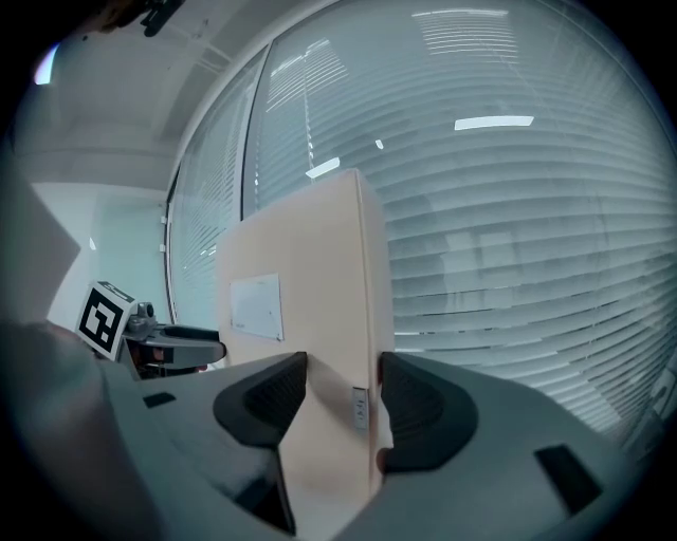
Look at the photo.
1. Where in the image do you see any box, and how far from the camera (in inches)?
[308, 318], 4.0 in
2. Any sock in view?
nope
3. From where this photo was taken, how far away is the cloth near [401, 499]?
not in frame
